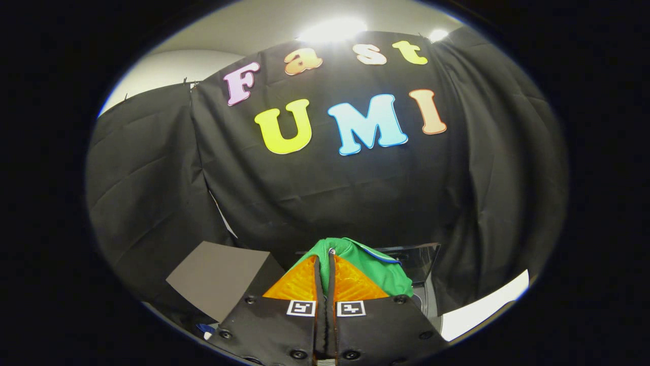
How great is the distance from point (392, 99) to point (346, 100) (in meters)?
0.237

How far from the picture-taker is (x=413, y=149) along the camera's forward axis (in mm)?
760

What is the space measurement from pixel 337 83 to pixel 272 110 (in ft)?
1.308

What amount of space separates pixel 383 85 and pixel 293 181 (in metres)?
0.785

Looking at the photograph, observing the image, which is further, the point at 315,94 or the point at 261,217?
the point at 261,217

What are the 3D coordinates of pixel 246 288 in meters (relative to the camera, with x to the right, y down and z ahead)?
(-0.203, 0.276, 0.301)

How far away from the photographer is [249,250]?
44.8 centimetres

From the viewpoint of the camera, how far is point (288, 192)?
95.7 centimetres

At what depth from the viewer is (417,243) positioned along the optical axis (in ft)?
3.199

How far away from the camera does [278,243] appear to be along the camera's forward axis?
3.554 ft

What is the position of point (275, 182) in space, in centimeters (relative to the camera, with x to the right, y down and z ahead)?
(-31.4, -5.0, 94.5)

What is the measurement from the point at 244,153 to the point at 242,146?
5.6 centimetres

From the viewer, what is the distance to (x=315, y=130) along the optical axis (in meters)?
0.827

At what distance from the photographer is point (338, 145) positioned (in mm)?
829

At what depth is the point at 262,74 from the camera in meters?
0.723

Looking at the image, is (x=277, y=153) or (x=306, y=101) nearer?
(x=306, y=101)
